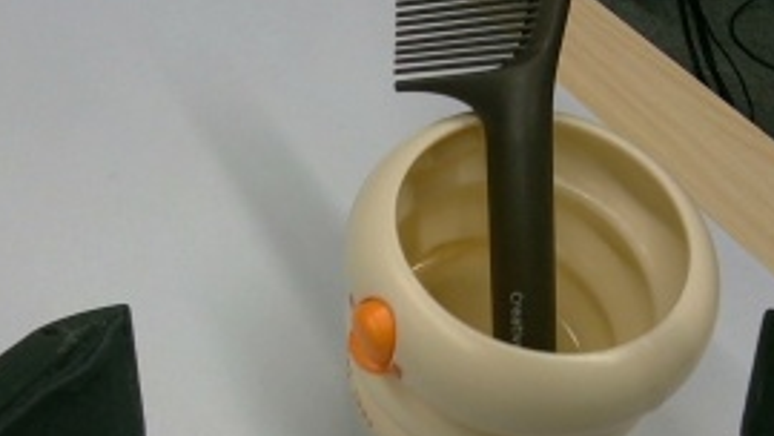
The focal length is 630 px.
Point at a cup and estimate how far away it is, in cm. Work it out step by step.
Pixel: (494, 414)
Edge pixels: (351, 306), (715, 306)
Span in pixels = 715 - 351 = 364 px
Actual span: about 9.1 cm
Depth = focal length * actual span / span in pixels = 630 * 9.1 / 364 = 15.8 cm
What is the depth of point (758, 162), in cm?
34.0
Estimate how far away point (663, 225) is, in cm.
17.7
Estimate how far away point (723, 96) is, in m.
1.270
